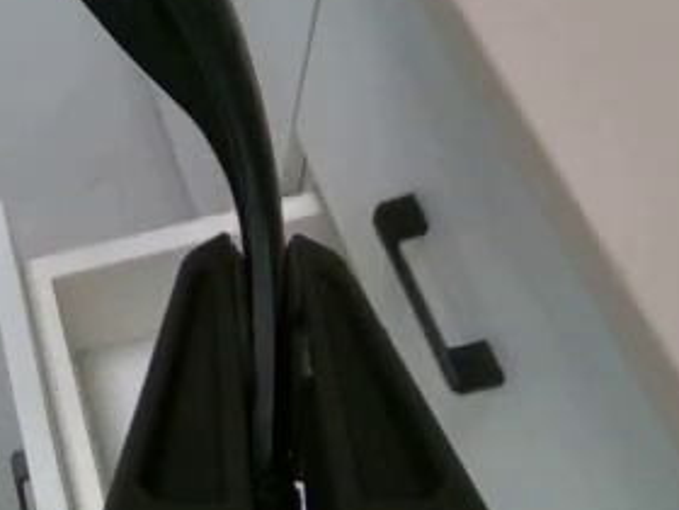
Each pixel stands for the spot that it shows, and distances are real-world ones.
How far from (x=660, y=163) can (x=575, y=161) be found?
0.028 metres

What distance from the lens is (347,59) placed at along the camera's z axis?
43.6 centimetres

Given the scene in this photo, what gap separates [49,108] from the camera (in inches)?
45.71

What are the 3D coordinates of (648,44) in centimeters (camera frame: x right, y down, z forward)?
(10.4, -7.2, 29.6)

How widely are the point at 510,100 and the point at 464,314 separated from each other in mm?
129

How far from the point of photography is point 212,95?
0.390ft

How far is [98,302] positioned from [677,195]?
415 millimetres

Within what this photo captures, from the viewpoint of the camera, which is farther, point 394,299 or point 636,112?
point 394,299

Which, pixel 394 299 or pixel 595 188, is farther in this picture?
pixel 394 299

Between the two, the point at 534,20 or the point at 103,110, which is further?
the point at 103,110

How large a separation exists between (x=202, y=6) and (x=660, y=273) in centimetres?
17.9

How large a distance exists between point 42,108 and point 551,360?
3.379 ft

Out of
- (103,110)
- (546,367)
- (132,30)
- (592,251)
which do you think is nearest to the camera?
(132,30)

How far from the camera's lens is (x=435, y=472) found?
0.296ft

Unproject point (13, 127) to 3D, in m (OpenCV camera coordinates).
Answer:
(-0.491, -0.192, 1.138)

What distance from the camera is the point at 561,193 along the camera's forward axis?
260mm

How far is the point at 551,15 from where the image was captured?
11.63 inches

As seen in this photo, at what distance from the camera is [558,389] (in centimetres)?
31.8

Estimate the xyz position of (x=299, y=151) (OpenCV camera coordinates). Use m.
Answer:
(-0.032, -0.074, 0.580)

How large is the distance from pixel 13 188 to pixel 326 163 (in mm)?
745

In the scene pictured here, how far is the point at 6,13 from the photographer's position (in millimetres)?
1238

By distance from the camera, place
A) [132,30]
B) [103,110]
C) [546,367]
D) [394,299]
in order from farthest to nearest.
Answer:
[103,110]
[394,299]
[546,367]
[132,30]

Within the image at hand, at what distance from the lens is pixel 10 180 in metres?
1.095
